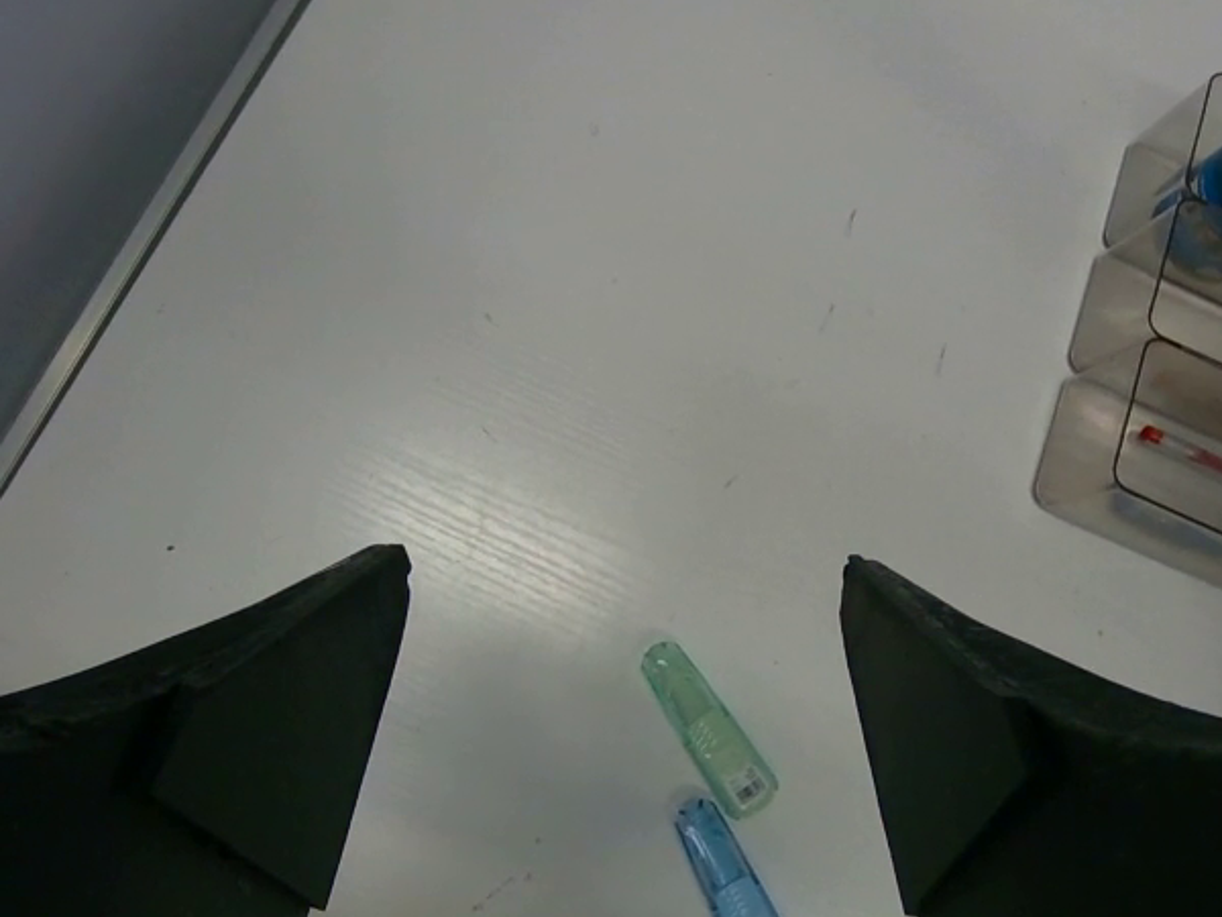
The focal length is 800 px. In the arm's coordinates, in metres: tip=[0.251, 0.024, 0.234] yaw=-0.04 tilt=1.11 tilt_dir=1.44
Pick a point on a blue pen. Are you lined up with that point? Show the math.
Blue pen: pixel (744, 911)
Spot straight below the gripper: (555, 621)
Gap right in the image ≈ 0.083 m
Gap up in the image ≈ -0.123 m
Image right, in the arm's axes = (cos(yaw), sin(yaw)) = (cos(-0.04), sin(-0.04)) = (0.999, -0.040)
Image up, in the arm's axes = (-sin(yaw), cos(yaw)) = (0.040, 0.999)
Move = gap right * image right + gap up * image up = 0.083 * (0.999, -0.040) + (-0.123) * (0.040, 0.999) = (0.078, -0.126) m
New position = tip + move = (0.251, 0.024) + (0.078, -0.126) = (0.329, -0.102) m
Length of the move = sqrt(0.078^2 + (-0.126)^2) = 0.148 m
Lined up (within 0.02 m)? 0.148 >= 0.02, so no
